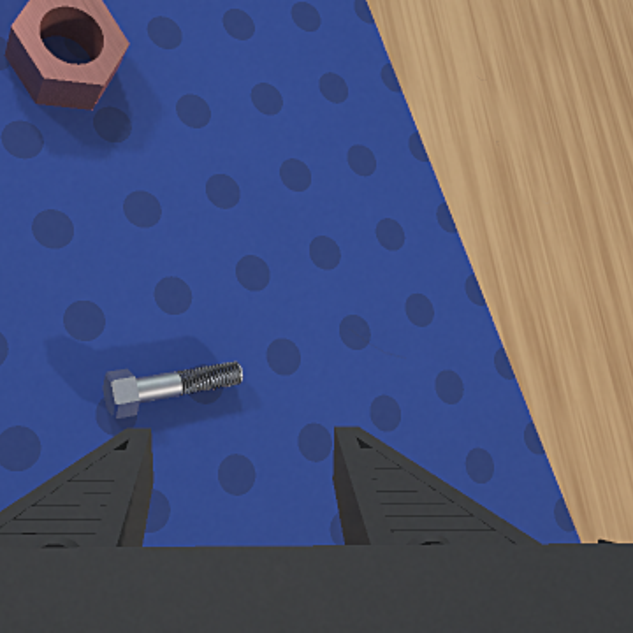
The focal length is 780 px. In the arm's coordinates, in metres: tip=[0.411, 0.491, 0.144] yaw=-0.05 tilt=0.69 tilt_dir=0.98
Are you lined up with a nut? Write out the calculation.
Nut: pixel (53, 74)
Spot straight below the gripper: (85, 486)
Error right in the image: about -0.018 m
Error up in the image: about 0.122 m
Image right, in the arm's axes = (cos(yaw), sin(yaw)) = (cos(-0.05), sin(-0.05)) = (0.999, -0.050)
Image up, in the arm's axes = (-sin(yaw), cos(yaw)) = (0.050, 0.999)
Move = error right * image right + error up * image up = -0.018 * (0.999, -0.050) + 0.122 * (0.050, 0.999) = (-0.012, 0.123) m
Goal = tip + move = (0.411, 0.491) + (-0.012, 0.123) = (0.399, 0.614) m
Distance to move = sqrt((-0.012)^2 + 0.123^2) = 0.124 m
Lined up (within 0.02 m)? 0.124 >= 0.02, so no
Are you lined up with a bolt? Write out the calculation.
Bolt: pixel (164, 385)
Spot straight below the gripper: (85, 486)
Error right in the image: about 0.021 m
Error up in the image: about 0.029 m
Image right, in the arm's axes = (cos(yaw), sin(yaw)) = (cos(-0.05), sin(-0.05)) = (0.999, -0.050)
Image up, in the arm's axes = (-sin(yaw), cos(yaw)) = (0.050, 0.999)
Move = error right * image right + error up * image up = 0.021 * (0.999, -0.050) + 0.029 * (0.050, 0.999) = (0.022, 0.028) m
Goal = tip + move = (0.411, 0.491) + (0.022, 0.028) = (0.433, 0.519) m
Distance to move = sqrt(0.022^2 + 0.028^2) = 0.036 m
Lined up (within 0.02 m)? 0.036 >= 0.02, so no
